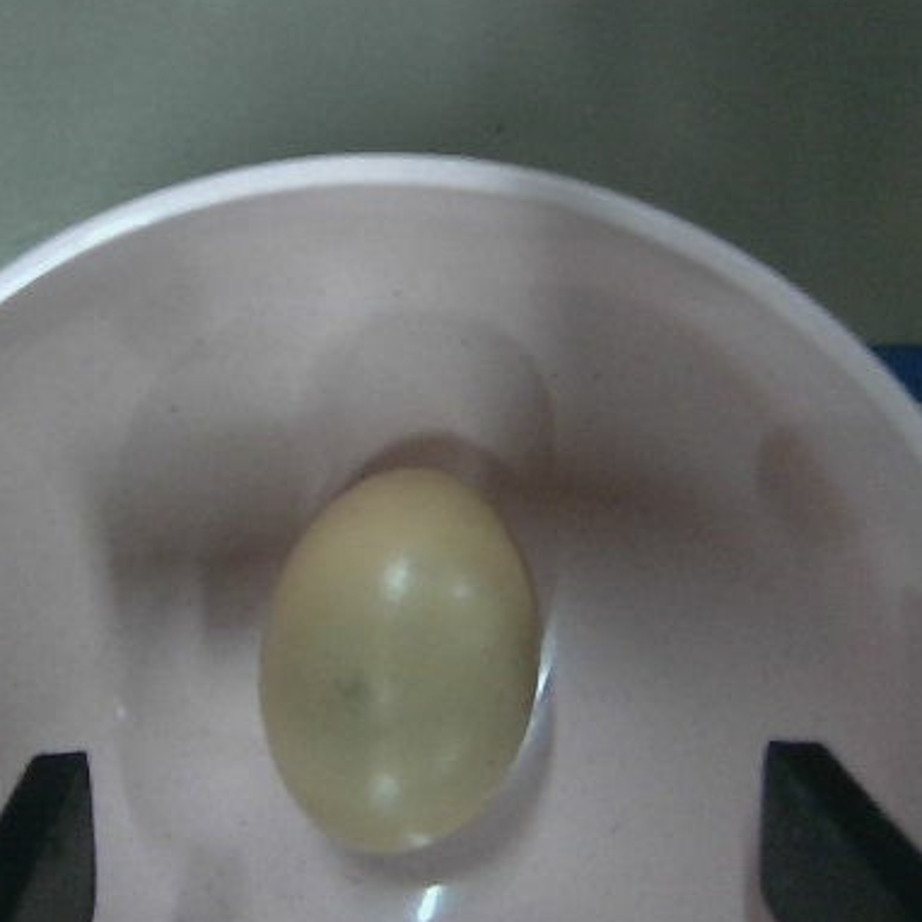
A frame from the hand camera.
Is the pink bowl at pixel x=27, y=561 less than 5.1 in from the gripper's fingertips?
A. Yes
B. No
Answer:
A.
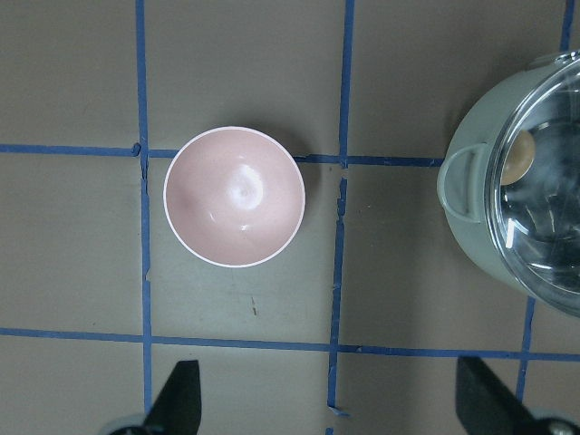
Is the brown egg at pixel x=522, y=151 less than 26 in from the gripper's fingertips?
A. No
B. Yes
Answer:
B.
